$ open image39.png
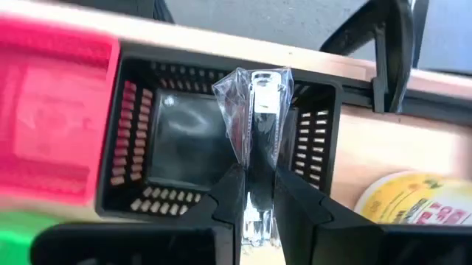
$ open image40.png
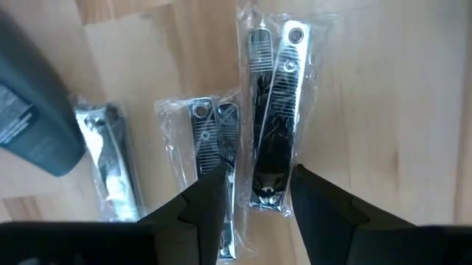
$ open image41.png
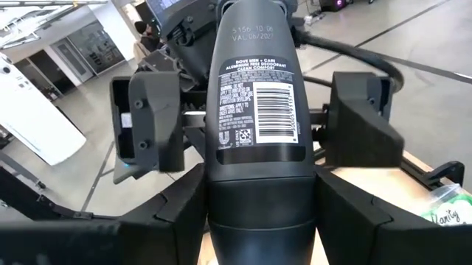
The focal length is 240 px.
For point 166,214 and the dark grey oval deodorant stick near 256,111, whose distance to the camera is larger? The dark grey oval deodorant stick near 256,111
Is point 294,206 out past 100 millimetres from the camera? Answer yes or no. No
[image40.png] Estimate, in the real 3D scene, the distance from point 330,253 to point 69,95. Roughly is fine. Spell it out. One hundred twenty-nine millimetres
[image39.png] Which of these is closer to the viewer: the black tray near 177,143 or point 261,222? Point 261,222
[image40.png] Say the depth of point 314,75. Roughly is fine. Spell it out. One hundred two millimetres
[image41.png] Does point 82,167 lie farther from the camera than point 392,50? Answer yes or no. Yes
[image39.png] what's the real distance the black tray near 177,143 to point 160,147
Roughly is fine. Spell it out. Fifteen millimetres
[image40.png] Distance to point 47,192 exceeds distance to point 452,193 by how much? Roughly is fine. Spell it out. Twenty-seven millimetres
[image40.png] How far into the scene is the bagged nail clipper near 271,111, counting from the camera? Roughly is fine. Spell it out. One hundred two millimetres
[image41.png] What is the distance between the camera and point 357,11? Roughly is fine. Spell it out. Three thousand six hundred eighty-three millimetres
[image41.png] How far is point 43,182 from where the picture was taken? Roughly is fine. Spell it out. Three thousand four hundred three millimetres
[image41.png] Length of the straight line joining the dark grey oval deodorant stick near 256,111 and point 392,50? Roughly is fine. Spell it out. Three thousand fifty millimetres
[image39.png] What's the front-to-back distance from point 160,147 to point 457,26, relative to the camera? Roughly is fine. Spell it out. Seven hundred five millimetres
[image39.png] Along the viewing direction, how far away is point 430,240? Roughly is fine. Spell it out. Thirty-five millimetres
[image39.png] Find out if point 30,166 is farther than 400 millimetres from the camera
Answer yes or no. No
